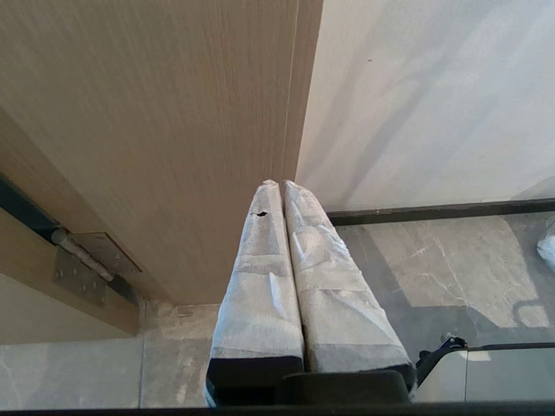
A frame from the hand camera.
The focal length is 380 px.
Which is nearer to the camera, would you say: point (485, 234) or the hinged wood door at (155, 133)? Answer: the hinged wood door at (155, 133)
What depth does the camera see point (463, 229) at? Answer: about 824 millimetres
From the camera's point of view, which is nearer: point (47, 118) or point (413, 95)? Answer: point (47, 118)
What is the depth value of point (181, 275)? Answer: about 556 millimetres
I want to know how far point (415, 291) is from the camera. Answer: about 757 millimetres
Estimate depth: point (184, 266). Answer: about 526 millimetres
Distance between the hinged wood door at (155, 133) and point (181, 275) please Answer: about 330 millimetres
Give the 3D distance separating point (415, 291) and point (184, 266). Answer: about 469 millimetres
